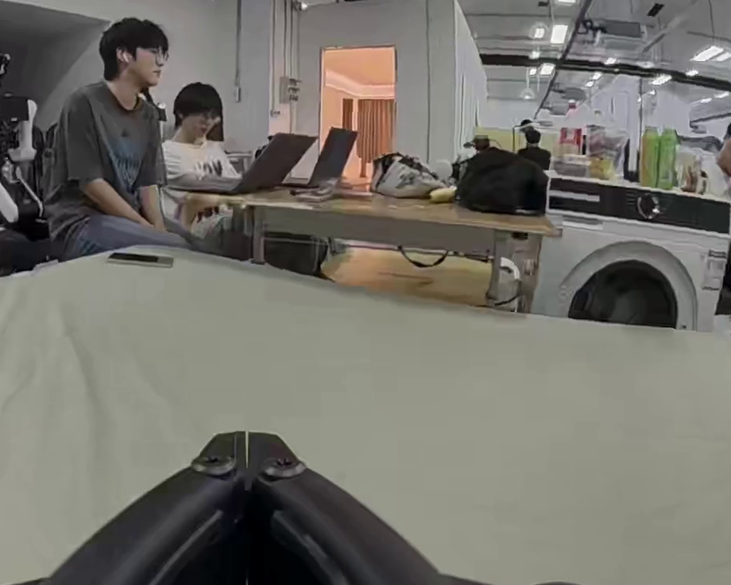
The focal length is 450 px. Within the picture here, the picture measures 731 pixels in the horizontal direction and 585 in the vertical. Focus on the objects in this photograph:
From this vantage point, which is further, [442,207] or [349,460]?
[442,207]

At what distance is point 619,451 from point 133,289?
845 mm

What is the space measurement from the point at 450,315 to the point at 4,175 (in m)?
2.846

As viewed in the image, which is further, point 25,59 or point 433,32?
point 433,32

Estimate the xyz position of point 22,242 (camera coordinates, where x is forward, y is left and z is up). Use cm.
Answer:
(202.0, 191.0, 24.4)

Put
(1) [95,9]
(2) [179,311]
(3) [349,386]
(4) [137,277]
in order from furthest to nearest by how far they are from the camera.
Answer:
(1) [95,9]
(4) [137,277]
(2) [179,311]
(3) [349,386]

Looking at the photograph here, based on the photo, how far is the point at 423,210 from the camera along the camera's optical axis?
115.3cm

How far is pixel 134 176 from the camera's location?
4.664 ft

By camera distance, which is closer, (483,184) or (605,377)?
(605,377)

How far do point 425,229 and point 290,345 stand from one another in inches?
25.22

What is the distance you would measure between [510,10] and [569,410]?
864.0 cm

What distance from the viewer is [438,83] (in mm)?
5677

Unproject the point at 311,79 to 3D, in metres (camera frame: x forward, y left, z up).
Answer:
(5.996, 0.678, 3.041)

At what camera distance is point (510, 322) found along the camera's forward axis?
35.20 inches

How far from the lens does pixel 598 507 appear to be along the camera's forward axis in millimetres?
380

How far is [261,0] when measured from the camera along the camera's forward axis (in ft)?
17.127

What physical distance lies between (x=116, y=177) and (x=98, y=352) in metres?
1.038

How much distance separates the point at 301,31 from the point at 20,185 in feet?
16.177

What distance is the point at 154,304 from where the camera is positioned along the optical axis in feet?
2.480

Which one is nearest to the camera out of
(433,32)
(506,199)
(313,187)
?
(506,199)

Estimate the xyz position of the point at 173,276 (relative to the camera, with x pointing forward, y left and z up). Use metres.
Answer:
(0.922, 0.415, 0.031)

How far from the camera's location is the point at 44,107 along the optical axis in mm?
4072

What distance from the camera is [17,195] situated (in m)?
2.217
